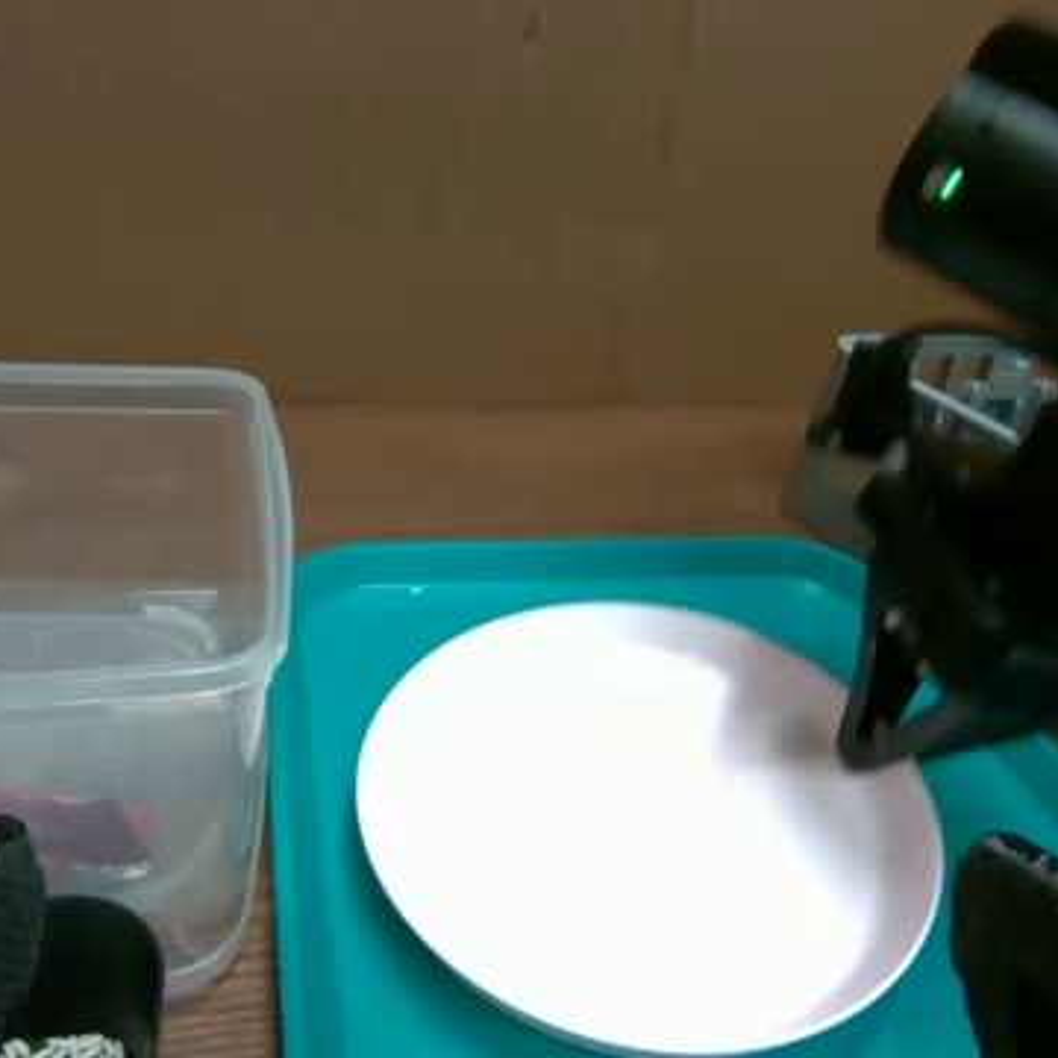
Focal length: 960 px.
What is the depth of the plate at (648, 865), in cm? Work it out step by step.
Physical size ≈ 19.0 cm
Edge pixels: (362, 828), (938, 828)
Size in the image = 938 − 362 = 576 px
Distance = focal length × physical size / size in the image = 960 × 19.0 / 576 = 31.7 cm
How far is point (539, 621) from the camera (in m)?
0.397
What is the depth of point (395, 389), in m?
0.621
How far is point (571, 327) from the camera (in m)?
0.632
